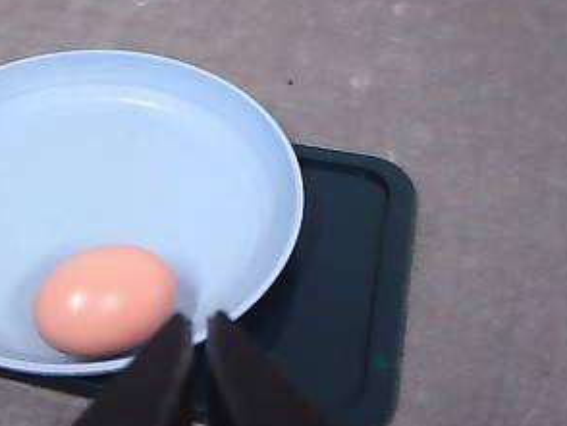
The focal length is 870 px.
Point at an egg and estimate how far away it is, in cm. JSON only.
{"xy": [108, 295], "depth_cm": 34.1}
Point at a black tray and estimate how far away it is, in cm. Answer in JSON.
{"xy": [326, 322], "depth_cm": 38.2}
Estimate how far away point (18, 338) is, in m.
0.366
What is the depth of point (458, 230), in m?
0.428
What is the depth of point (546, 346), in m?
0.378
